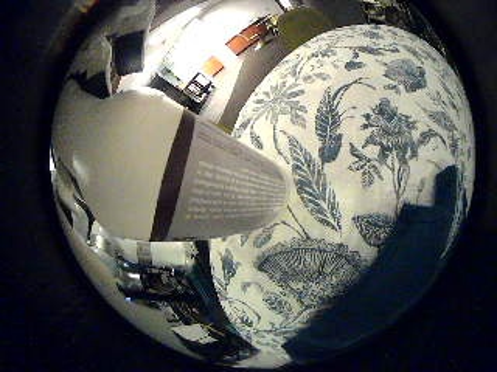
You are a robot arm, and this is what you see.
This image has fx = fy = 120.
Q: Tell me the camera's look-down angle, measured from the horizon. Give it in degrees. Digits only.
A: 49
